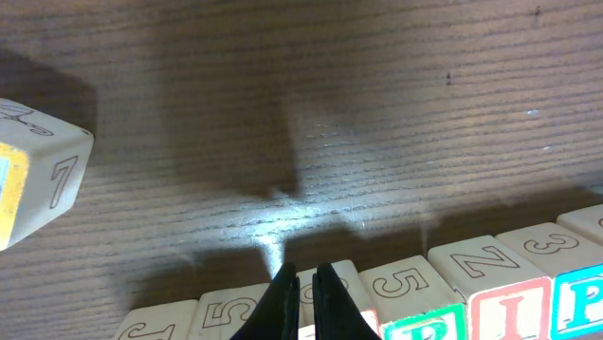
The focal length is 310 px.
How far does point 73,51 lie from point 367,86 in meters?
0.097

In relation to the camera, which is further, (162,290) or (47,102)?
(162,290)

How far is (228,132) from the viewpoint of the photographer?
10.9 centimetres

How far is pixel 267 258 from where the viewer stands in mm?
125

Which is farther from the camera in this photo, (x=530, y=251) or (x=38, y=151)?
(x=530, y=251)

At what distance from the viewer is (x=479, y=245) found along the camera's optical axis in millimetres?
126

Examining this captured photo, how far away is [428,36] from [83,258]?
151 mm

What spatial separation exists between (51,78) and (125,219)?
53 millimetres

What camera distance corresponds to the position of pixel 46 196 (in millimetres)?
89

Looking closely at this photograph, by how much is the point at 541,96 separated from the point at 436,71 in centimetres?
4.6

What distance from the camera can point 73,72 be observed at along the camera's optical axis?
99mm

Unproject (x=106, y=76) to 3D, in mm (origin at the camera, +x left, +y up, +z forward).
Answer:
(64, 31, 100)

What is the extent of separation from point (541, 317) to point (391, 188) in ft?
0.228

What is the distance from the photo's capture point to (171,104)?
0.344 ft

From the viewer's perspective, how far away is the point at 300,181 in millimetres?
117

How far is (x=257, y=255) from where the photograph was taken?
0.124m

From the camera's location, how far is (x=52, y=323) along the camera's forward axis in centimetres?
12.2

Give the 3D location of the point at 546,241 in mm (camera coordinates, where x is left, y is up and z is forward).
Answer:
(-98, -29, 121)

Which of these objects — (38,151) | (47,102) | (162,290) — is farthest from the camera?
(162,290)

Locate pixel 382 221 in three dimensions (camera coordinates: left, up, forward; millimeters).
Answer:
(-33, -21, 126)

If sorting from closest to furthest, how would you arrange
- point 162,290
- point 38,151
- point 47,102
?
point 38,151 → point 47,102 → point 162,290

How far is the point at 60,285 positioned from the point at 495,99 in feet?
0.598
